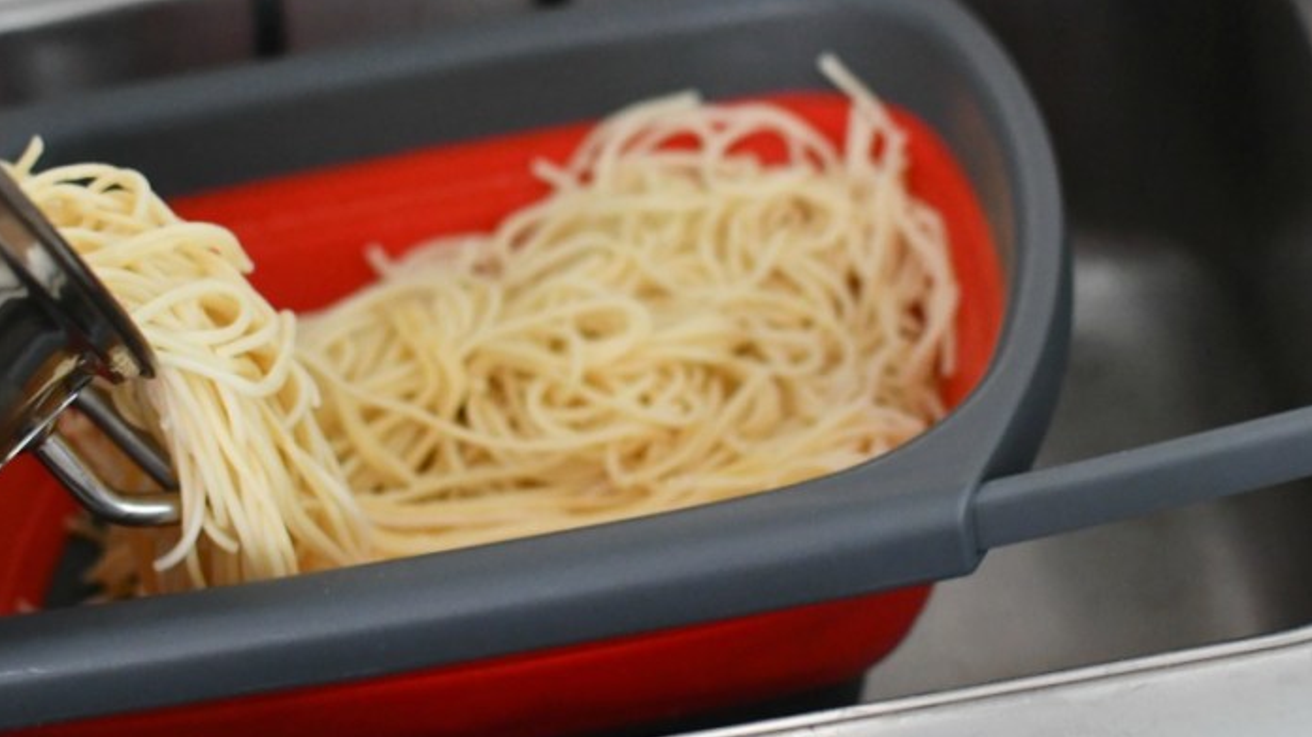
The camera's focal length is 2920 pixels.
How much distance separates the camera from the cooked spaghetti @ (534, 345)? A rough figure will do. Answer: About 0.71 metres.
